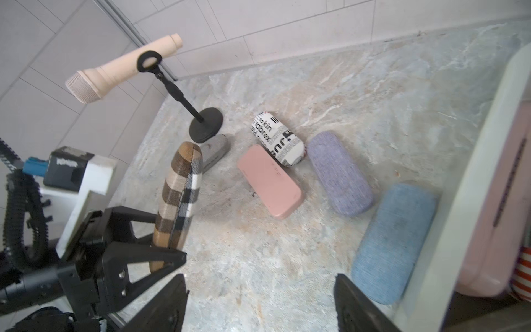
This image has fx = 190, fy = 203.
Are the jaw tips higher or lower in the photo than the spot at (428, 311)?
The jaw tips are higher in the photo.
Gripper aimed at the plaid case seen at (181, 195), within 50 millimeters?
No
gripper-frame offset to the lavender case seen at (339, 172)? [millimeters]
Using the gripper's own axes, the move from the fingertips to the lavender case seen at (339, 172) is 138 millimeters to the right, 49 millimeters down and 227 millimeters forward.
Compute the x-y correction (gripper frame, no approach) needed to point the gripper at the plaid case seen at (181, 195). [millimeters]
To center the plaid case seen at (181, 195) on the tool axis, the gripper moves 88 millimeters to the left and 26 millimeters down.
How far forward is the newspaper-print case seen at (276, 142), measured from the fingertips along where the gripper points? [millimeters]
321 millimeters in the pointing direction.
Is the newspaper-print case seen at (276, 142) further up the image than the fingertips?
Yes.
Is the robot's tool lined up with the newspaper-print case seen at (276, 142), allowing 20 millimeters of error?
No
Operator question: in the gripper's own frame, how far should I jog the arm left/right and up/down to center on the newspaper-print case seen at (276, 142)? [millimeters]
Shift 38 millimeters to the right and 29 millimeters down.
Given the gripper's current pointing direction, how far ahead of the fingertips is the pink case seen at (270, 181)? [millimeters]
That'd be 267 millimeters.
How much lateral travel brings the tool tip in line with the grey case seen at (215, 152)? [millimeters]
109 millimeters to the left, roughly.
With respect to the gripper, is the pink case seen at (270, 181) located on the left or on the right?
Right, no doubt.
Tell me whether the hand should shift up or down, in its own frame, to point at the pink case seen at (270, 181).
For pointing at the pink case seen at (270, 181), the required vertical shift in the gripper's own frame is down.
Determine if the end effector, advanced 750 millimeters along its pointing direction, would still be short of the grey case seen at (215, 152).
No
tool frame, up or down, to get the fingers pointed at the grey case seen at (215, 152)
In the tool frame, pointing straight at the grey case seen at (215, 152) requires the gripper to move down.
